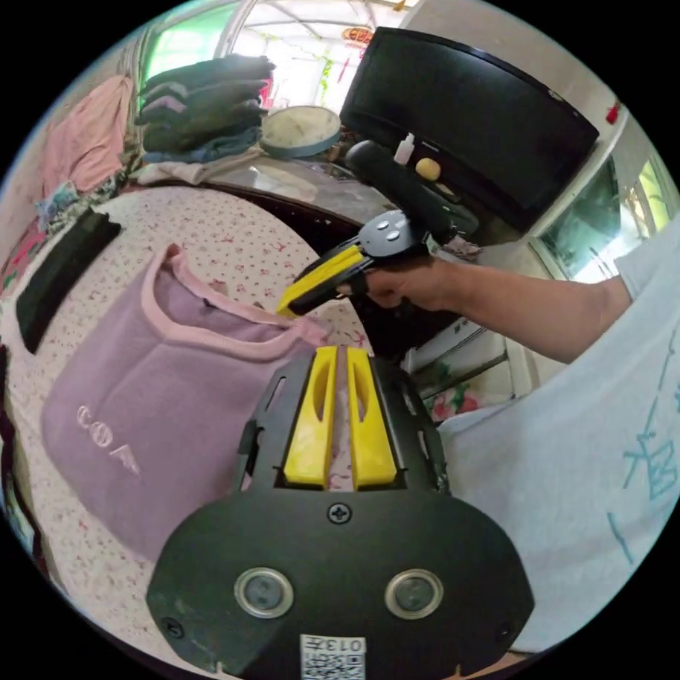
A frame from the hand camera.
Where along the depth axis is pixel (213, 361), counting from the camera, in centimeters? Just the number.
18.9
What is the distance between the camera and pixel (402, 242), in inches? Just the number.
6.4
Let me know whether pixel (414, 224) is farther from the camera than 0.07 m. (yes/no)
Yes
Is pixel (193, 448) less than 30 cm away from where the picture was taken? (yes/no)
Yes
